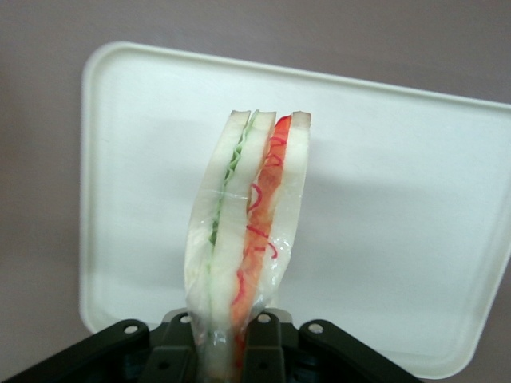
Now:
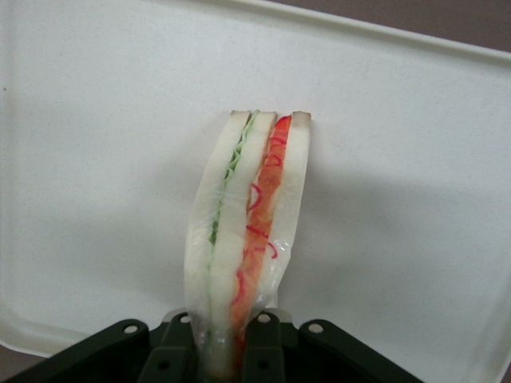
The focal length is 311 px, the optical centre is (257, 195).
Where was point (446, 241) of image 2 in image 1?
[439, 229]
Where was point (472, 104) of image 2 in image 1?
[450, 132]
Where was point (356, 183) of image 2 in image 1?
[373, 192]
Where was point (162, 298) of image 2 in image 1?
hidden
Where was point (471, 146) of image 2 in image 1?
[451, 160]
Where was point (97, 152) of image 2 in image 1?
[178, 182]
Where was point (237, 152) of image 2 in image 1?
moved
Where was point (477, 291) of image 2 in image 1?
[463, 264]
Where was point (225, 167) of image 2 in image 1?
moved
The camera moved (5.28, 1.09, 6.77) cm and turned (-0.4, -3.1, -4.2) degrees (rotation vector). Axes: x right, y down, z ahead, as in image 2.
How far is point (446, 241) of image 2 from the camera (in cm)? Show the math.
Match in image 1: (439, 229)
Lens distortion: small
With the camera's turn undone = (439, 229) rotated by (0.4, 3.1, 4.2) degrees = (459, 242)
Parallax in x = 459 - 446 = 13 px
Pixels from centre = 459 - 257 = 202 px
Depth = (focal length * move right - pixels from centre * move ahead) / parallax = (311 * 5.28 - 202 * 6.77) / 13 = (1642.08 - 1367.54) / 13 = 274.54 / 13 = 21.1 cm
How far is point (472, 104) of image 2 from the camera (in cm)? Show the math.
Match in image 1: (450, 132)
Lens distortion: small
With the camera's turn undone = (450, 132) rotated by (0.4, 3.1, 4.2) degrees = (479, 143)
Parallax in y = 143 - 104 = 39 px
Pixels from centre = 143 - 195 = -52 px
Depth = (focal length * move down - pixels from centre * move ahead) / parallax = (311 * 1.09 - (-52) * 6.77) / 39 = (338.99 - (-352.04)) / 39 = 691.03 / 39 = 17.7 cm
